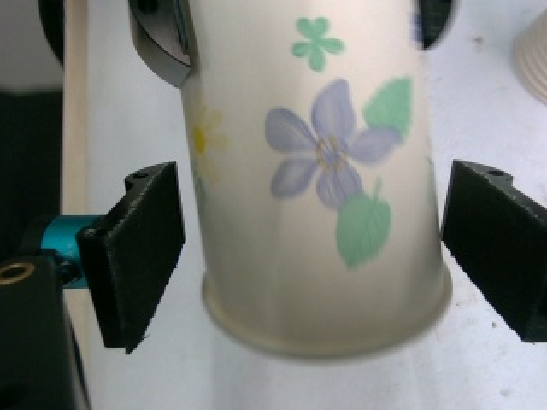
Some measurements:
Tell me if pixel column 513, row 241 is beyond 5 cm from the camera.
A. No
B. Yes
B
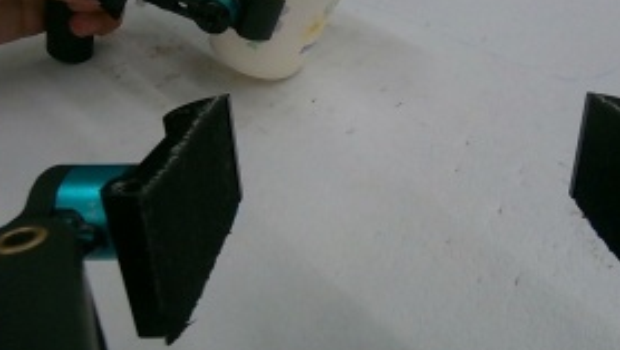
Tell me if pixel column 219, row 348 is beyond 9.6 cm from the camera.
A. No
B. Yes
B
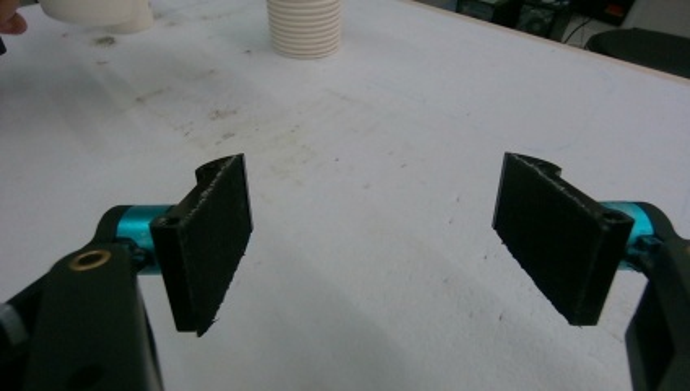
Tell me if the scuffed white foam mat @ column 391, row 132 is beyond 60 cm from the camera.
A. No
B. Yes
A
